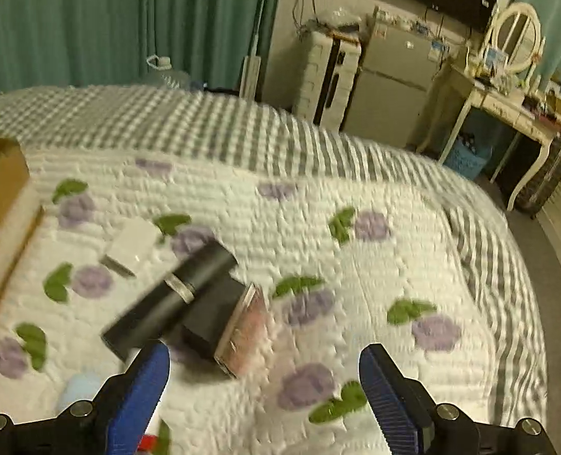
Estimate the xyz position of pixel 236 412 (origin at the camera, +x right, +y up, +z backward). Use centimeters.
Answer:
(-3.4, -14.6, -22.0)

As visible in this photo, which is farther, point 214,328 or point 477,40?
point 477,40

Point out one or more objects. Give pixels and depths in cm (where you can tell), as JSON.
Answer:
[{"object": "small fridge", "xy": [390, 80], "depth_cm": 150.9}, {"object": "dressing table", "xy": [501, 100], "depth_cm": 134.2}, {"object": "black cylinder", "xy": [173, 302], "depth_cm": 26.2}, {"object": "black box", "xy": [219, 318]}]

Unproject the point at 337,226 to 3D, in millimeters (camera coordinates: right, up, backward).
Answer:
(61, 1, -339)

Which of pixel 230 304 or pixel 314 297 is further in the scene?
pixel 314 297

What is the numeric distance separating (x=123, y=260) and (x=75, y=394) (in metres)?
0.134

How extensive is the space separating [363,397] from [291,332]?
0.092m

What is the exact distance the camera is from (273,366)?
247 millimetres

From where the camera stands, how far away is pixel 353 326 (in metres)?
0.248

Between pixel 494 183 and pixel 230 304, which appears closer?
pixel 230 304

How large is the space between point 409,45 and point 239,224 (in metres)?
1.576

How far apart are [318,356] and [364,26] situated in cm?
167.4

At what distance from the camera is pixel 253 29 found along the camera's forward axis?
1770mm

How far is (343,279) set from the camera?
29.3cm

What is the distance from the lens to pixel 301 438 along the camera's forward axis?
0.179 metres

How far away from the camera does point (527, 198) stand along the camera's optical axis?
1.728 metres

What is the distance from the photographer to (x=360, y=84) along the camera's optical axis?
1542 millimetres

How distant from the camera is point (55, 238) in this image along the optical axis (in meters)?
0.282
